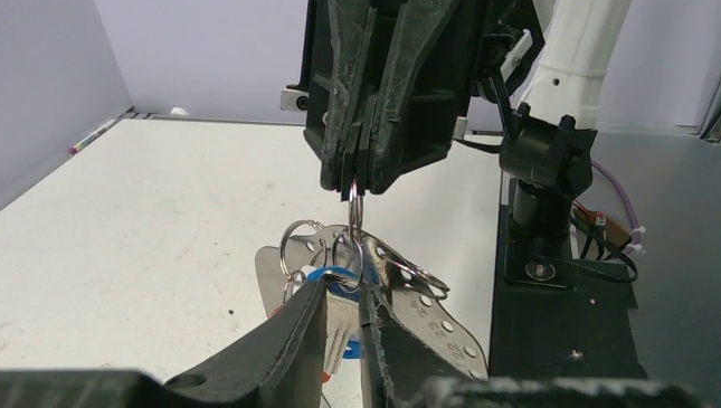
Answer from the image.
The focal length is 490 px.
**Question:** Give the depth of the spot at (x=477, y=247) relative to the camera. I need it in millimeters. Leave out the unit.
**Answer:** 557

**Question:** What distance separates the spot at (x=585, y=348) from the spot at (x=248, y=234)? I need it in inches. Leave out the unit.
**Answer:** 15.8

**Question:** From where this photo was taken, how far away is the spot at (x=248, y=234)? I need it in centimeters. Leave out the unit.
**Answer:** 61.1

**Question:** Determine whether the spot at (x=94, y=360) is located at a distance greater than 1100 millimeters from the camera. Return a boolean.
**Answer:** False

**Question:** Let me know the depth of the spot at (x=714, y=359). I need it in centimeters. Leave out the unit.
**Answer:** 41.7

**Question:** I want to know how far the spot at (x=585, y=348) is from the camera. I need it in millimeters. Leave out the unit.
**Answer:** 432

